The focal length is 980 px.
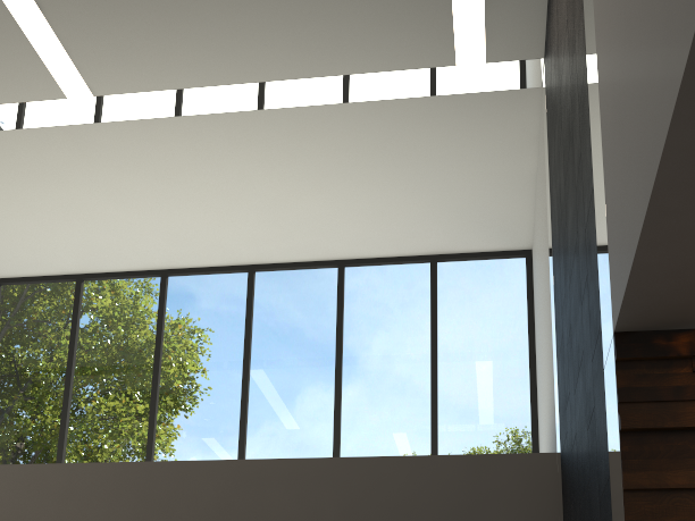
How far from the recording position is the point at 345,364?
8.93 m

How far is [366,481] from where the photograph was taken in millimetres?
6008

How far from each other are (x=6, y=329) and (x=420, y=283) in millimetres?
4076

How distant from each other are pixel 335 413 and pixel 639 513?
597 centimetres

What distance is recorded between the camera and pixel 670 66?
217 centimetres

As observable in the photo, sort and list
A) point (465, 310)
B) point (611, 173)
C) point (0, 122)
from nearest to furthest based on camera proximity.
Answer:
1. point (611, 173)
2. point (0, 122)
3. point (465, 310)

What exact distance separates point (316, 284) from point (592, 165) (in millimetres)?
5739

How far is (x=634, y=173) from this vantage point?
2.69 meters

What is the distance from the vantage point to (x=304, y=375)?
29.3ft

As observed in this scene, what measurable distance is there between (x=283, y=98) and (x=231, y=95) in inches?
14.6

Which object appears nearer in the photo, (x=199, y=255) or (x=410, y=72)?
(x=410, y=72)

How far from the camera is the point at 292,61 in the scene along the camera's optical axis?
6975mm

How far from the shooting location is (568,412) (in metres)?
5.00

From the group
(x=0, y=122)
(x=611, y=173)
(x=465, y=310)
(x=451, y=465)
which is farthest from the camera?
(x=465, y=310)

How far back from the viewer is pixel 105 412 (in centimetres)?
906

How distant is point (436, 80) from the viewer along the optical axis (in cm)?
711

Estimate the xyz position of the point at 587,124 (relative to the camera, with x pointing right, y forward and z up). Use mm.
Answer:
(921, 3949, 506)

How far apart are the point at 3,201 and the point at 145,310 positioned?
5.41 feet

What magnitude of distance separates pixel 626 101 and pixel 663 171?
0.58 m

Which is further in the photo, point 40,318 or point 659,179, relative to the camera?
point 40,318

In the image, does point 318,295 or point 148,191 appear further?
point 318,295

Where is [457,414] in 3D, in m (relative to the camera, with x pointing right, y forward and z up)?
(0.97, 8.54, -1.35)

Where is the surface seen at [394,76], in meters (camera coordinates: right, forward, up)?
(0.32, 7.09, 1.22)
